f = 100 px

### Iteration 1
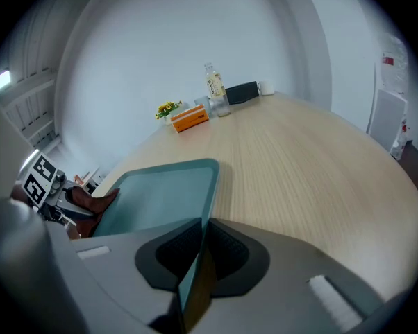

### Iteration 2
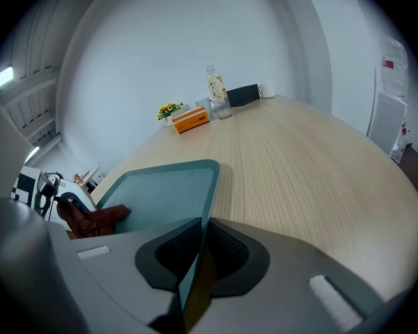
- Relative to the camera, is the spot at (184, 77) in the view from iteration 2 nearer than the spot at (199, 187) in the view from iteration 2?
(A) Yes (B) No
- (B) No
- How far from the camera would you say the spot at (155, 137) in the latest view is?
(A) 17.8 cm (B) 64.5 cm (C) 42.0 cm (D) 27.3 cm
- (B) 64.5 cm
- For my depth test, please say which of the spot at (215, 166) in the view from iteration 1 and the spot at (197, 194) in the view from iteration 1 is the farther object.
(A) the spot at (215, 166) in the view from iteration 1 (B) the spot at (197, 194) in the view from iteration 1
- (A) the spot at (215, 166) in the view from iteration 1
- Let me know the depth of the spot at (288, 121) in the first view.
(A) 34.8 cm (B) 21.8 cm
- (B) 21.8 cm
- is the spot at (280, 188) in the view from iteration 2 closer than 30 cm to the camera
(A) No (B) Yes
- (B) Yes
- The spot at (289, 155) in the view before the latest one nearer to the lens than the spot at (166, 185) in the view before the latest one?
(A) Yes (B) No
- (A) Yes
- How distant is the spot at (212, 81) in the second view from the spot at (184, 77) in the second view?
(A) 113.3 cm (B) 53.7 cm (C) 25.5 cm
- (B) 53.7 cm
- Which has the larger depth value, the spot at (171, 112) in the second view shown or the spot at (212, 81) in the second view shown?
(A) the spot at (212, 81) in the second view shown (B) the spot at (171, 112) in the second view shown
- (B) the spot at (171, 112) in the second view shown
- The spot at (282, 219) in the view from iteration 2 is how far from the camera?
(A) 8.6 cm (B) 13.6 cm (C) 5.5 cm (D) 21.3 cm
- (A) 8.6 cm
